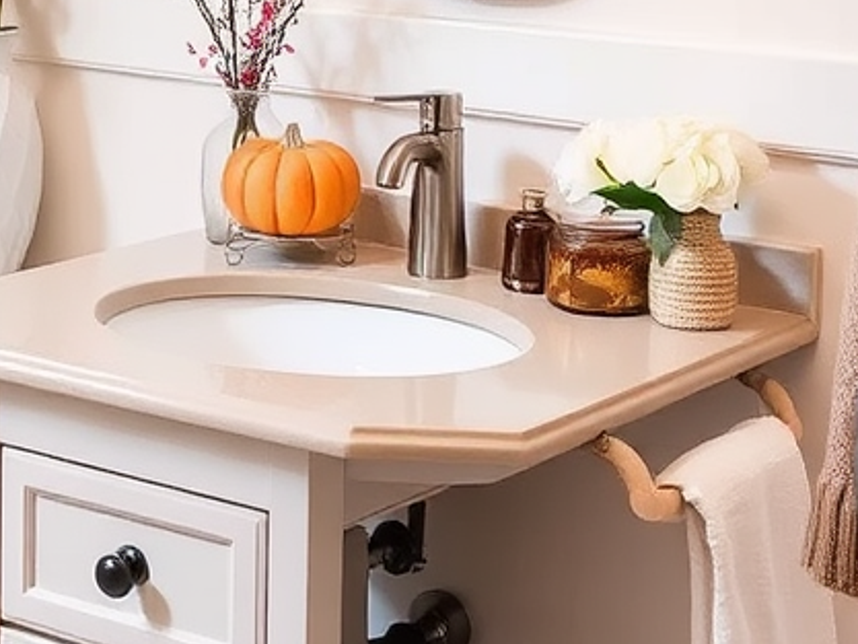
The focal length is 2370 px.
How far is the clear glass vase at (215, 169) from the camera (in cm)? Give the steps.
Opposite edges: (246, 87), (208, 242)
Physical span ≈ 15.9 cm
Apparent span = √((246 − 208)² + (242 − 87)²) = 160 px
Distance = focal length × physical span / apparent span = 2370 × 15.9 / 160 = 235.5 cm
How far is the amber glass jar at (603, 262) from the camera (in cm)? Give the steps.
Opposite edges: (597, 213), (596, 315)
Physical span ≈ 9.0 cm
Apparent span = √((597 − 596)² + (315 − 213)²) = 102 px
Distance = focal length × physical span / apparent span = 2370 × 9.0 / 102 = 209.1 cm
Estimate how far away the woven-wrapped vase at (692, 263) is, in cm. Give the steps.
Opposite edges: (694, 210), (694, 332)
Physical span ≈ 10.4 cm
Apparent span = 332 − 210 = 122 px
Distance = focal length × physical span / apparent span = 2370 × 10.4 / 122 = 202.0 cm
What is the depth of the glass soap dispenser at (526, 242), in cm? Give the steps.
Opposite edges: (532, 189), (520, 294)
Physical span ≈ 9.7 cm
Apparent span = √((532 − 520)² + (294 − 189)²) = 106 px
Distance = focal length × physical span / apparent span = 2370 × 9.7 / 106 = 216.9 cm
